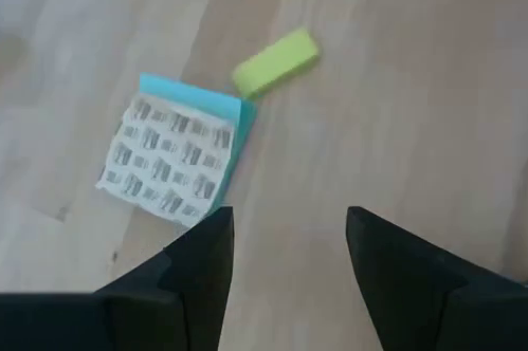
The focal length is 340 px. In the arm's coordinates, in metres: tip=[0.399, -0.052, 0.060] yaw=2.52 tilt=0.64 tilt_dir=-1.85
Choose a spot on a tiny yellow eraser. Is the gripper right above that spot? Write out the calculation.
Tiny yellow eraser: at (292, 54)
Spot straight below the gripper: (314, 233)
Gap right in the picture ≈ -0.007 m
Gap up in the picture ≈ 0.096 m
Picture right, in the arm's axes = (cos(yaw), sin(yaw)) = (cos(2.52), sin(2.52)) = (-0.813, 0.582)
Picture up, in the arm's axes = (-sin(yaw), cos(yaw)) = (-0.582, -0.813)
Move = gap right * picture right + gap up * picture up = -0.007 * (-0.813, 0.582) + 0.096 * (-0.582, -0.813) = (-0.050, -0.082) m
Target = tip + move = (0.399, -0.052) + (-0.050, -0.082) = (0.349, -0.134) m
Distance to move = sqrt((-0.050)^2 + (-0.082)^2) = 0.096 m
Lined up (within 0.02 m)? 0.096 >= 0.02, so no
